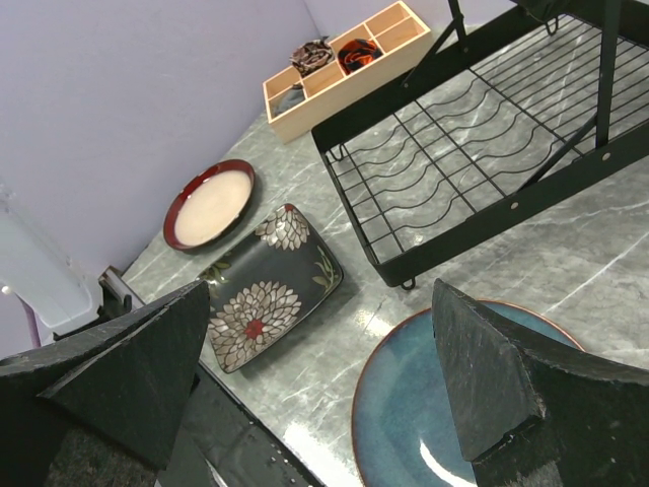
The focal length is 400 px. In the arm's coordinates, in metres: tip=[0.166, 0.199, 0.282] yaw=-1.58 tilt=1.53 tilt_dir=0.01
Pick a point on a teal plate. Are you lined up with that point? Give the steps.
Teal plate: pixel (407, 446)
Where the gripper would land if lowered vertically: (474, 435)
Offset right in the picture ≈ -0.057 m
Offset up in the picture ≈ -0.008 m
Picture right, in the arm's axes = (cos(yaw), sin(yaw)) = (cos(-1.58), sin(-1.58)) = (-0.009, -1.000)
Picture up, in the arm's axes = (-sin(yaw), cos(yaw)) = (1.000, -0.009)
Move = offset right × picture right + offset up × picture up = -0.057 × (-0.009, -1.000) + (-0.008) × (1.000, -0.009) = (-0.007, 0.057) m
Target = tip + move = (0.166, 0.199) + (-0.007, 0.057) = (0.159, 0.256) m
Length of the move = √((-0.007)² + 0.057²) = 0.057 m
Lined up (within 0.02 m)? 0.057 ≥ 0.02, so no
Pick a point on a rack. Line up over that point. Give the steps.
Rack: pixel (438, 164)
Where the gripper would land if lowered vertically: (474, 435)
Offset right in the picture ≈ 0.020 m, ignoring height (the point only appears left of the landing spot because of the viewpoint)
Offset up in the picture ≈ 0.329 m
Picture right, in the arm's axes = (cos(yaw), sin(yaw)) = (cos(-1.58), sin(-1.58)) = (-0.009, -1.000)
Picture up, in the arm's axes = (-sin(yaw), cos(yaw)) = (1.000, -0.009)
Move = offset right × picture right + offset up × picture up = 0.020 × (-0.009, -1.000) + 0.329 × (1.000, -0.009) = (0.329, -0.023) m
Target = tip + move = (0.166, 0.199) + (0.329, -0.023) = (0.495, 0.176) m
Length of the move = √(0.329² + (-0.023)²) = 0.330 m
Already lined up (within 0.02 m)? 0.330 ≥ 0.02, so no
